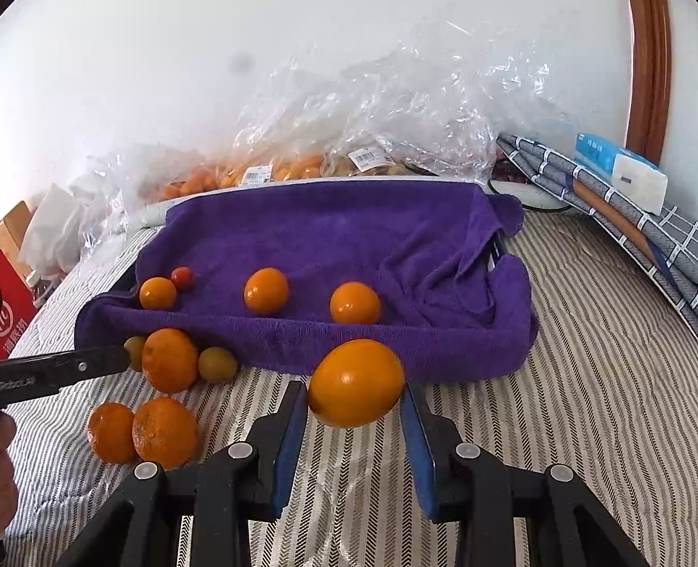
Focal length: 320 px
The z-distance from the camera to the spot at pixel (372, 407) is 10.6cm.
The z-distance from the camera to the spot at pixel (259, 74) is 40.5cm.
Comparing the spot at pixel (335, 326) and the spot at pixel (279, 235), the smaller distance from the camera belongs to the spot at pixel (335, 326).
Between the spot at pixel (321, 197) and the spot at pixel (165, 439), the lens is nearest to the spot at pixel (165, 439).
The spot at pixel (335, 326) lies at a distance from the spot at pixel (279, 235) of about 17.9cm.
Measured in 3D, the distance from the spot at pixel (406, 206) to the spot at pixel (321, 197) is 9.0cm.
